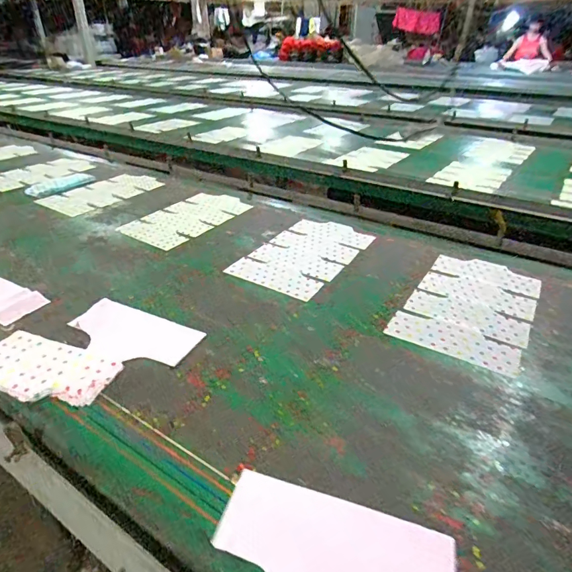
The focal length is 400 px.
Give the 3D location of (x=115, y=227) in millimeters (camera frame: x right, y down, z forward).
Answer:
(-650, -223, 1536)

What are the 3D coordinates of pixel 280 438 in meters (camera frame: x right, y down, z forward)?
(-0.010, 0.275, 0.726)

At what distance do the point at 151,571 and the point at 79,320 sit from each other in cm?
65.3

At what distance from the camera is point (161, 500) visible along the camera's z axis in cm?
63.0

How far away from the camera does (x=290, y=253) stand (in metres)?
1.334

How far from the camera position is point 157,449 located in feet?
2.309

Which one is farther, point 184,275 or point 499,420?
point 184,275

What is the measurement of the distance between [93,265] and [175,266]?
26.0 cm

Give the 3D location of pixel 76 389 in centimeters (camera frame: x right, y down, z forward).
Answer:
(-41.4, 20.5, 79.6)

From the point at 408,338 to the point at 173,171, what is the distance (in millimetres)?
1704

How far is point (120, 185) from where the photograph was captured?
1987 millimetres

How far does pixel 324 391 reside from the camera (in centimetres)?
80.6

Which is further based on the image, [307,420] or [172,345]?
[172,345]

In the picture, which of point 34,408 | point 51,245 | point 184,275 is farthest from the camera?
point 51,245

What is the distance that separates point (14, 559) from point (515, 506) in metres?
0.812

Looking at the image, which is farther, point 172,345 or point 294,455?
point 172,345

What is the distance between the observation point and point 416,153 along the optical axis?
2.526 meters

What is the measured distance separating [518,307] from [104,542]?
1.073 meters

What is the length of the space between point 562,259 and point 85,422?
136.1cm

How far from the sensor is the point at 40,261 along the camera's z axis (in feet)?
4.260

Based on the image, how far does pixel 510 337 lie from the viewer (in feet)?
3.167

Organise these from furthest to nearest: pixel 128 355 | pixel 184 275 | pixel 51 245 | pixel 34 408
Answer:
pixel 51 245 > pixel 184 275 > pixel 128 355 > pixel 34 408

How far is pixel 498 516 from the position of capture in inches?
24.02
